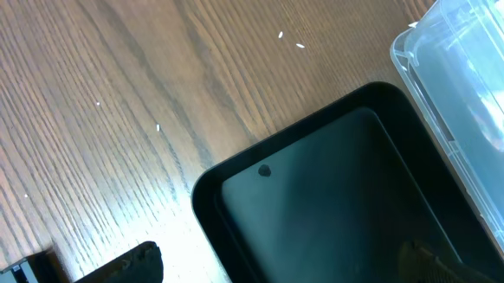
how much further forward from the gripper tips to the black tray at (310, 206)
about 13.6 cm
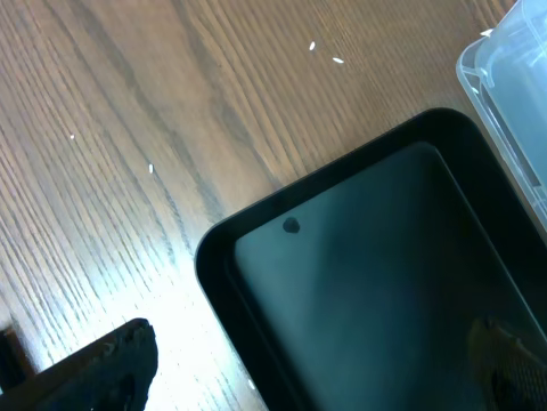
how much further forward from the gripper tips to the black tray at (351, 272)
about 13.6 cm
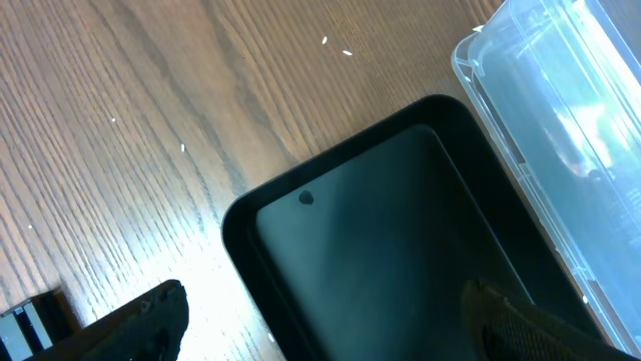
how much further forward from the gripper tips to the black tray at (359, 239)
about 13.6 cm
